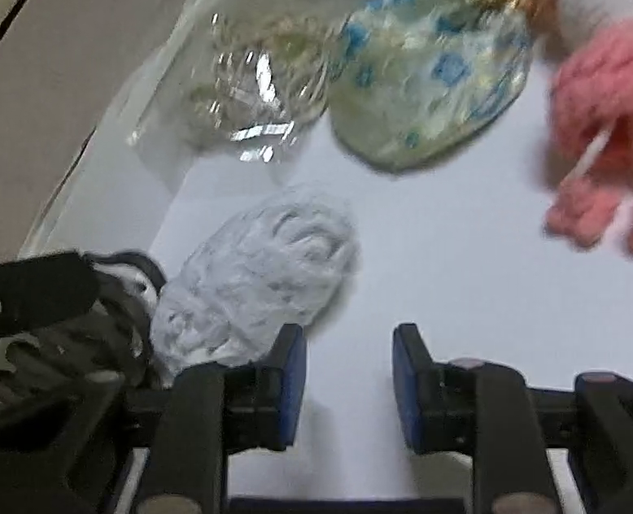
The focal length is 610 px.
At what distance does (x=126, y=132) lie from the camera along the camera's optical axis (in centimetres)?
27.3

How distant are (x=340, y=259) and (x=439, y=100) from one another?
0.241ft

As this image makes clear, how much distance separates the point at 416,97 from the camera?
0.741ft

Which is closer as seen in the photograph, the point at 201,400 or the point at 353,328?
the point at 201,400

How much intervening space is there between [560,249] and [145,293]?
5.86 inches

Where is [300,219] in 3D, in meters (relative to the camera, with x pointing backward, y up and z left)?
(-0.199, 0.012, 0.005)

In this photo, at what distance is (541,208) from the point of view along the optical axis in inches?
8.07

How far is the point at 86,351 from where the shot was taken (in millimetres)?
205

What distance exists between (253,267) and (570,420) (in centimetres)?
12.5

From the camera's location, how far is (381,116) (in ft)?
0.78

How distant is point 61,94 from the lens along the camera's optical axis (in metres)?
0.43

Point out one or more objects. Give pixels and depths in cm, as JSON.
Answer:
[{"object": "yarn", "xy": [258, 282], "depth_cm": 19.5}, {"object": "bare box floor", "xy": [502, 274], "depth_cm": 20.2}]

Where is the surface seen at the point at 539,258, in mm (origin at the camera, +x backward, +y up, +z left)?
(-197, -1, -76)

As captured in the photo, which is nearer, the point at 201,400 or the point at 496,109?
the point at 201,400

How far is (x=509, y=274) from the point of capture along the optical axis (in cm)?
20.1

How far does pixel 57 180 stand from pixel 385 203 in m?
0.24

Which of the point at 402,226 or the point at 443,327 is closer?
the point at 443,327

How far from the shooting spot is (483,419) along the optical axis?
0.261ft
